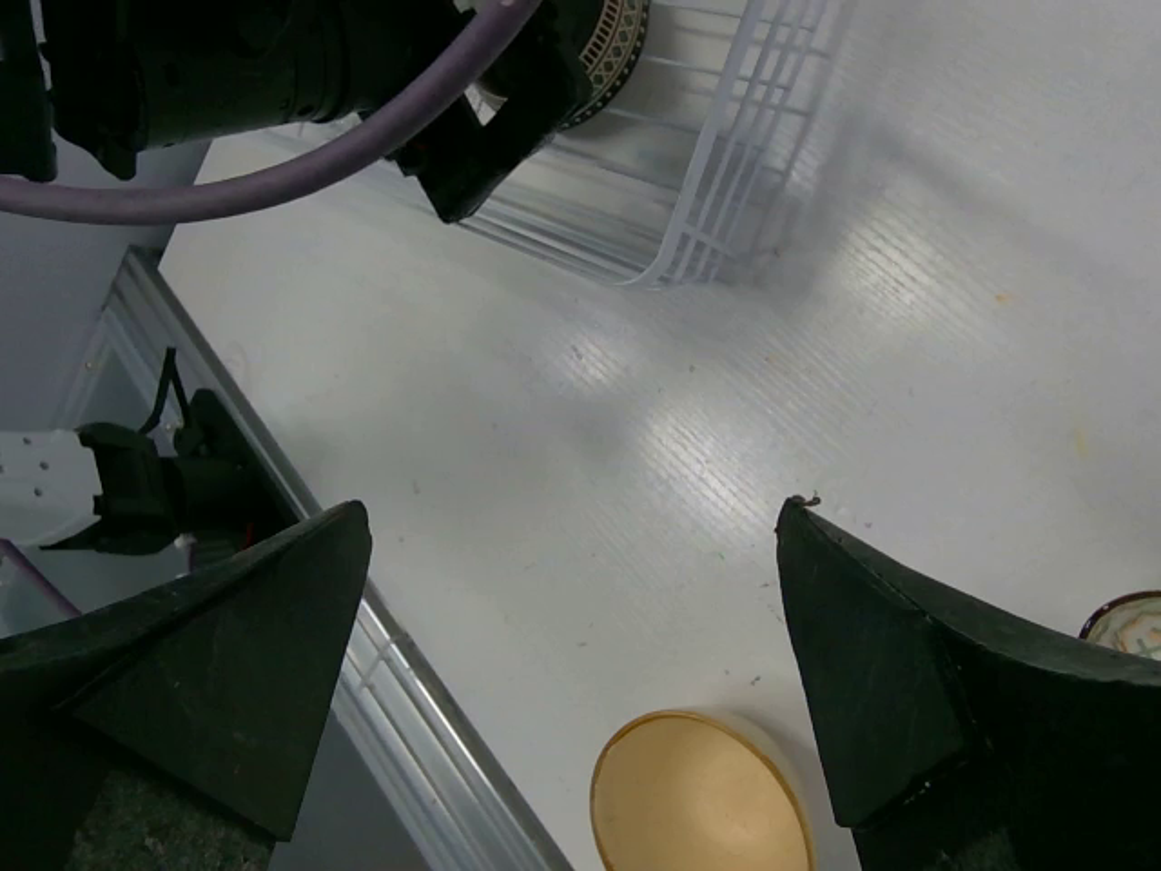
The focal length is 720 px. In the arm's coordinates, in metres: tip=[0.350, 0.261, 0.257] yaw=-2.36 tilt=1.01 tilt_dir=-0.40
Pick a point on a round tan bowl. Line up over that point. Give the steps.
Round tan bowl: at (686, 797)
Going straight down, the gripper lands at: (841, 482)
Error right in the picture: about -0.077 m
Error up in the picture: about -0.170 m
Picture right, in the arm's axes = (cos(yaw), sin(yaw)) = (cos(-2.36), sin(-2.36)) = (-0.710, -0.704)
Picture up, in the arm's axes = (-sin(yaw), cos(yaw)) = (0.704, -0.710)
Move = error right * picture right + error up * picture up = -0.077 * (-0.710, -0.704) + (-0.170) * (0.704, -0.710) = (-0.065, 0.175) m
New position = tip + move = (0.350, 0.261) + (-0.065, 0.175) = (0.285, 0.436) m
Distance to move = sqrt((-0.065)^2 + 0.175^2) = 0.187 m
Lined up already (within 0.02 m)? 0.187 >= 0.02, so no
